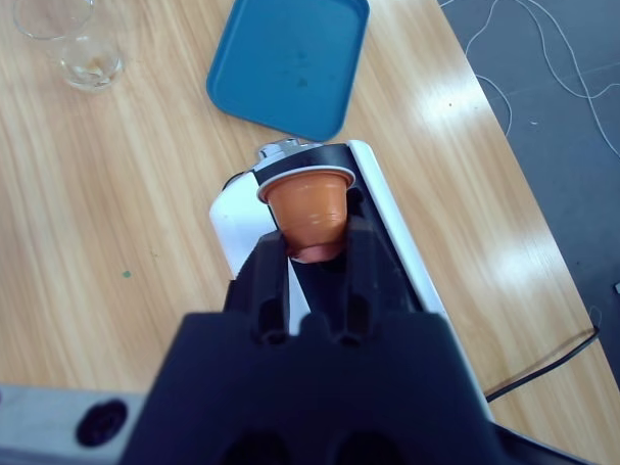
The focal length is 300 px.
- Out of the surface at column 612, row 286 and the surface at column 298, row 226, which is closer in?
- the surface at column 298, row 226
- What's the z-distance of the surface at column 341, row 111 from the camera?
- ~0.39 m
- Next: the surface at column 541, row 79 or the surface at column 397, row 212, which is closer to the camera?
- the surface at column 397, row 212
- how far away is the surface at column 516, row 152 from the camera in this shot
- ~1.37 m
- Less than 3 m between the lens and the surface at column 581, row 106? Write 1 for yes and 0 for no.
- 1
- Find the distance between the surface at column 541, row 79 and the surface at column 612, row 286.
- ~1.05 m
